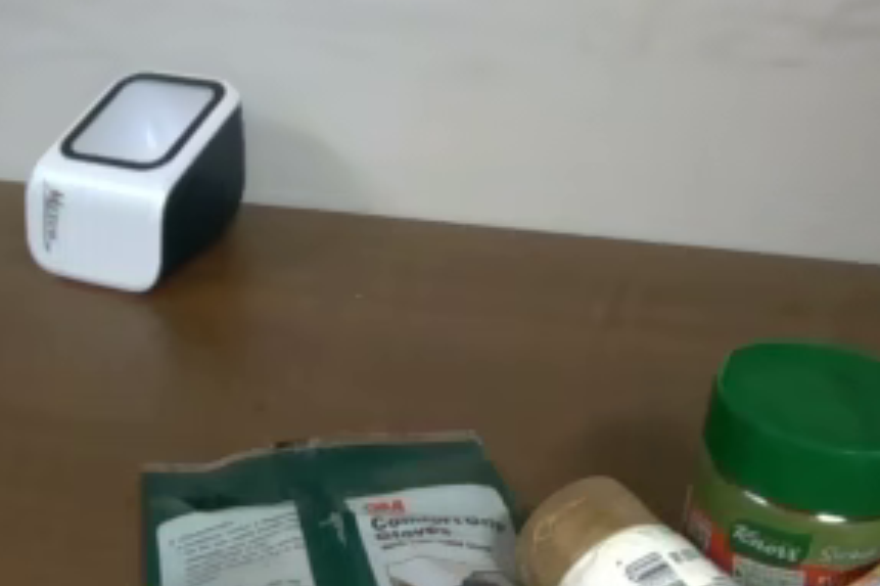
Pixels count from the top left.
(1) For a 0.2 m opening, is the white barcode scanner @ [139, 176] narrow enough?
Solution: Yes.
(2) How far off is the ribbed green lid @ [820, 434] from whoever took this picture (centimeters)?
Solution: Close to 28.6 cm.
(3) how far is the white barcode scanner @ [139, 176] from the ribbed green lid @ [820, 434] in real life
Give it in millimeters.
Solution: I'd say 362 mm.
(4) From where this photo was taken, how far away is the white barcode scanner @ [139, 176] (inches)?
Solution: Its depth is about 20.7 in.
